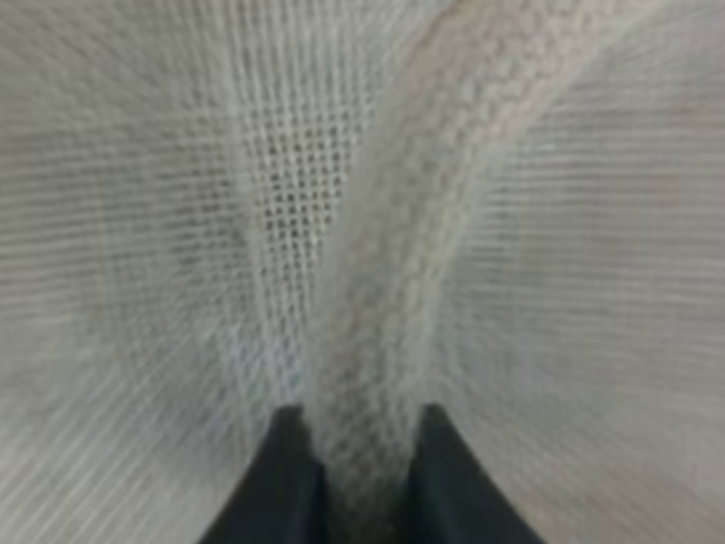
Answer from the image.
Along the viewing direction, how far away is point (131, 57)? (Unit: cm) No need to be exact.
about 11 cm

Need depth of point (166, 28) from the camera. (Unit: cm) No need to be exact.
about 11 cm

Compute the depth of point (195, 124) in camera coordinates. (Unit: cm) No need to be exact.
about 12 cm

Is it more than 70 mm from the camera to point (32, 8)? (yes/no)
yes

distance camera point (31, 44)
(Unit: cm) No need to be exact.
about 11 cm

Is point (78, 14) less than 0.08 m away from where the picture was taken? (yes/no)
no

